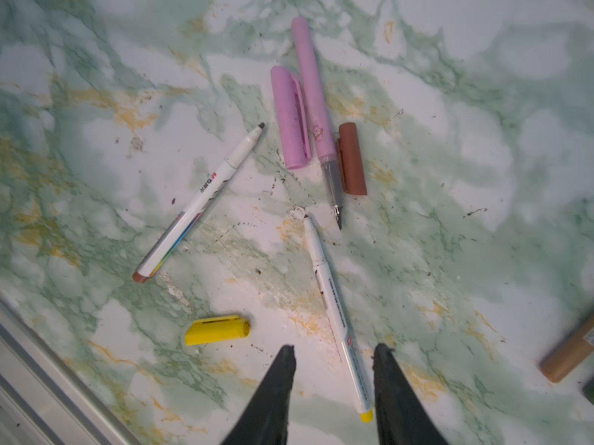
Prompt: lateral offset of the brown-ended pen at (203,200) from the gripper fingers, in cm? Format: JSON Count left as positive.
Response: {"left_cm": 8}

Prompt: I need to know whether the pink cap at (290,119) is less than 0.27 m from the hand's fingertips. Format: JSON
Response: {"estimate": true}

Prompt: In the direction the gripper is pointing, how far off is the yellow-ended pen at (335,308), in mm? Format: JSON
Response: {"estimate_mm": 54}

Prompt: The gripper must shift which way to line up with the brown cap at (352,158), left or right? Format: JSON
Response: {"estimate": "right"}

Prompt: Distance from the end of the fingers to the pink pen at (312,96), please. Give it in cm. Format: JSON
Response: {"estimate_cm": 13}

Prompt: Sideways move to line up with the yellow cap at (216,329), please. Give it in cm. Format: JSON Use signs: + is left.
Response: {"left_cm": 8}

